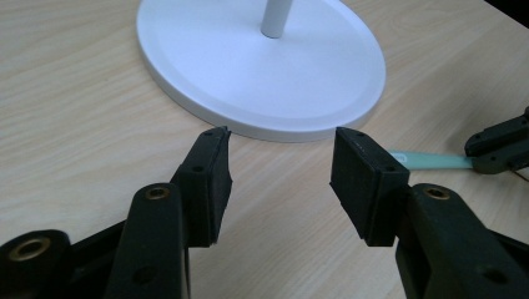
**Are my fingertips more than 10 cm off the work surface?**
no

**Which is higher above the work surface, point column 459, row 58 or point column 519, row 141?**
point column 519, row 141

